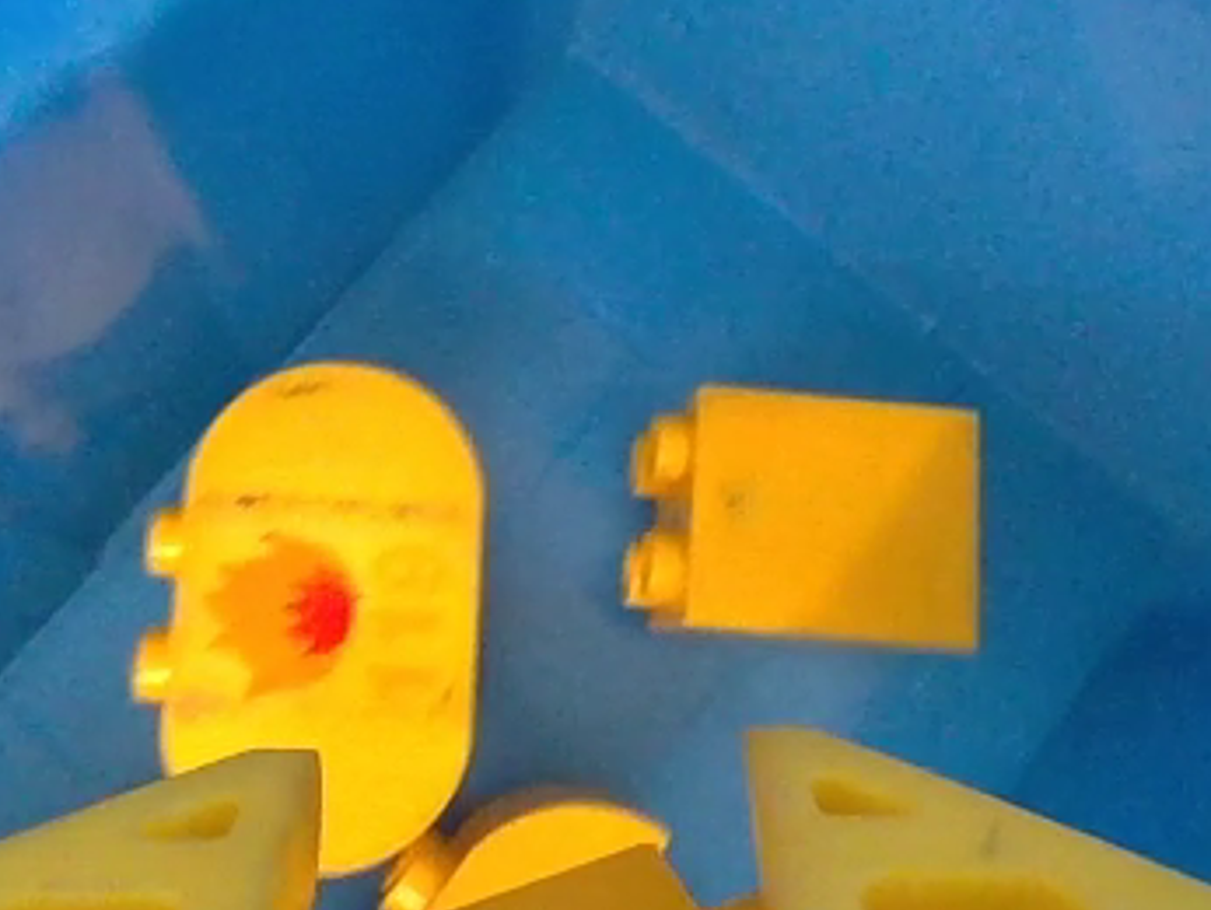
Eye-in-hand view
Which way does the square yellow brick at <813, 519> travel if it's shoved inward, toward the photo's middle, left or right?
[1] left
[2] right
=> [1] left
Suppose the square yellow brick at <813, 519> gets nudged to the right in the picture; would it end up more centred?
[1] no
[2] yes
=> [1] no
